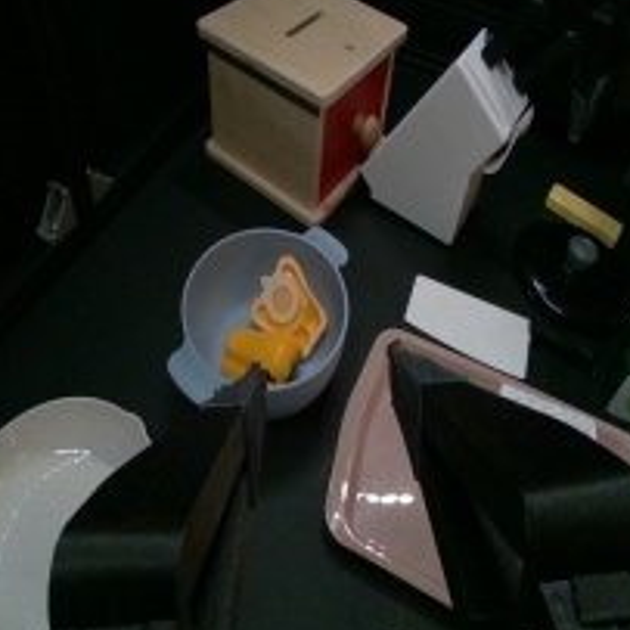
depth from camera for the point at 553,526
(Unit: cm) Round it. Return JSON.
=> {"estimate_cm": 7}
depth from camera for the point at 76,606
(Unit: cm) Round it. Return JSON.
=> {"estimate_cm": 7}
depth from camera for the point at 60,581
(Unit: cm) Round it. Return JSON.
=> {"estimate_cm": 7}
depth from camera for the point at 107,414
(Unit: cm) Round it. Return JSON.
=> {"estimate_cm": 37}
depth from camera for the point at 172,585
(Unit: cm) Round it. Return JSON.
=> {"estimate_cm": 7}
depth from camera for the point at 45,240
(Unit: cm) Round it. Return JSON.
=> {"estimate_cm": 49}
